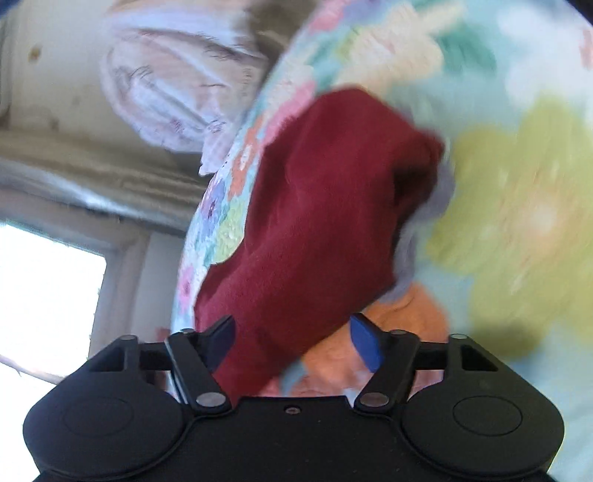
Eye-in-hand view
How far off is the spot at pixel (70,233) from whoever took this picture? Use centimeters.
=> 105.9 cm.
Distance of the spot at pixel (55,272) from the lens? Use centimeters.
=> 103.4 cm.
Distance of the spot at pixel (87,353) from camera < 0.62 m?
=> No.
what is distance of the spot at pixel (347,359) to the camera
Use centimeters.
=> 15.6 cm.
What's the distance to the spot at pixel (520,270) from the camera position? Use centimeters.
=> 8.3 cm.
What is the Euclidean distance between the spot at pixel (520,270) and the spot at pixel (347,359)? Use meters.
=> 0.109 m.
